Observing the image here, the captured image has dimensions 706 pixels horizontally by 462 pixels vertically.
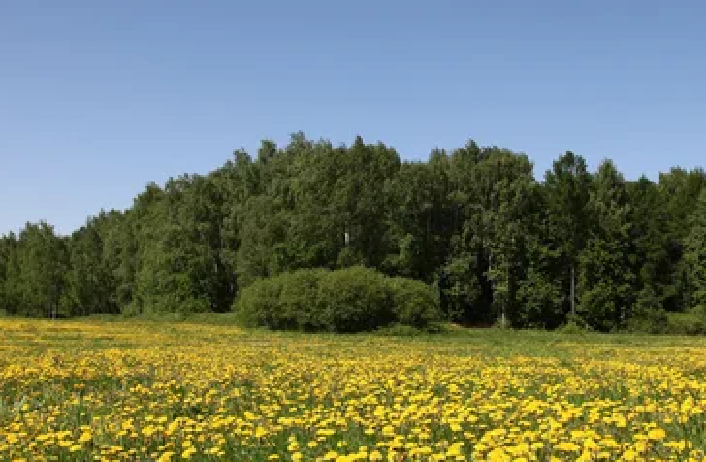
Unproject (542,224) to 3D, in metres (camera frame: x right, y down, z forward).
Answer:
(16.27, -0.57, 60.71)

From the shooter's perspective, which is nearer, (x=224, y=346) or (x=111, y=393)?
(x=111, y=393)

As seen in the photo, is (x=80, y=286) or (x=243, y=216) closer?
(x=243, y=216)

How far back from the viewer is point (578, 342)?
108 ft

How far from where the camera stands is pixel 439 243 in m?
63.4

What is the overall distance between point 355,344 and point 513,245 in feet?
111

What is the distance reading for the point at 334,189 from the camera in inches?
2229

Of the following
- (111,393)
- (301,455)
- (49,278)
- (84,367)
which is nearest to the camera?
(301,455)

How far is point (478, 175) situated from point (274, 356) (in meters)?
46.5

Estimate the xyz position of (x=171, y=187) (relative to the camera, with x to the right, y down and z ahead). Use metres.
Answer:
(-18.78, -4.47, 76.63)

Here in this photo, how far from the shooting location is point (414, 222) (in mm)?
62626

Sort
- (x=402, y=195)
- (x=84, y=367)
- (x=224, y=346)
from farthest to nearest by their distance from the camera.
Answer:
1. (x=402, y=195)
2. (x=224, y=346)
3. (x=84, y=367)

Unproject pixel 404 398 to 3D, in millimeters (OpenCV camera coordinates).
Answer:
(630, 2046, 8634)

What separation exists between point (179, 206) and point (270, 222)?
15.7m

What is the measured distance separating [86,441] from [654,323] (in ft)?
175

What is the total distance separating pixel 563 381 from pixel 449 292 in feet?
165

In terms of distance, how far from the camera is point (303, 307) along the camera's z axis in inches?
1748

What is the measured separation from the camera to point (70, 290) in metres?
81.4

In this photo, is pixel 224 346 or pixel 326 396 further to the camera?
pixel 224 346

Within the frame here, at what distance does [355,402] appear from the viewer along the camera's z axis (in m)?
8.12

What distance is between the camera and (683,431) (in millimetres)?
6005

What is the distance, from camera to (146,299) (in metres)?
68.9

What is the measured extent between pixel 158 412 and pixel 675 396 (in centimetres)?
648
